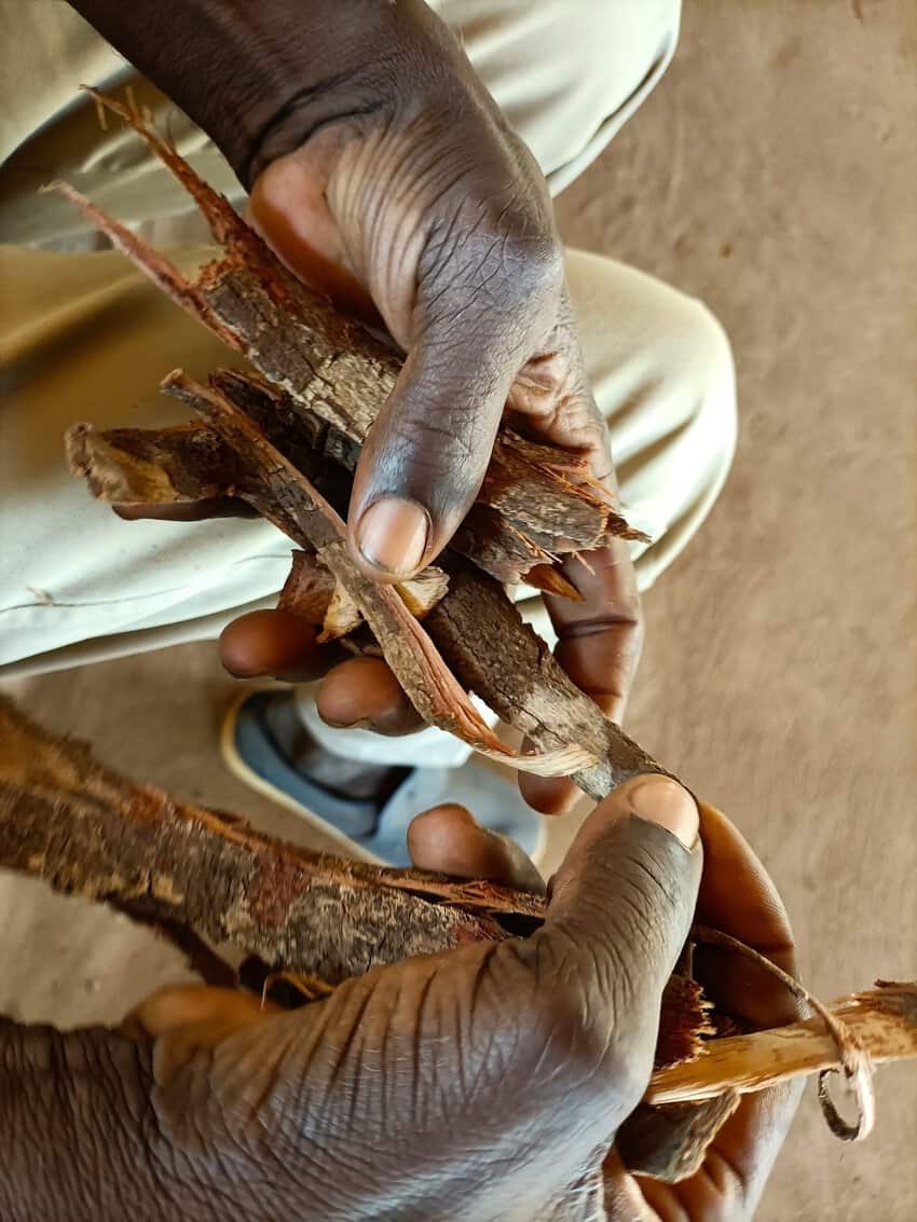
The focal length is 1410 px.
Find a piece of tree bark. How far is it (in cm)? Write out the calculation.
Location: (352, 369)
Opposite edges: (58, 183), (597, 545)
Apparent size = sqrt((597 - 58)**2 + (545 - 183)**2) = 649 px
Real size ~ 12.8 cm
Distance from the camera = focal length * real size / apparent size = 1410 * 12.8 / 649 = 27.8 cm
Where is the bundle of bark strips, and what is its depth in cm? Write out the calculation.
Location: (311, 493)
Opposite edges: (62, 184), (633, 771)
Apparent size = sqrt((633 - 62)**2 + (771 - 184)**2) = 819 px
Real size ~ 16.8 cm
Distance from the camera = focal length * real size / apparent size = 1410 * 16.8 / 819 = 28.9 cm
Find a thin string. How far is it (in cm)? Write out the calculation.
Location: (835, 1030)
Opposite edges: (706, 925), (874, 1121)
Apparent size = sqrt((874 - 706)**2 + (1121 - 925)**2) = 258 px
Real size ~ 4.6 cm
Distance from the camera = focal length * real size / apparent size = 1410 * 4.6 / 258 = 25.1 cm
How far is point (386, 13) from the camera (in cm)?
27.1
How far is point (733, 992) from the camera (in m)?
0.284
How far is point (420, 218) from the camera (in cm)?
27.0
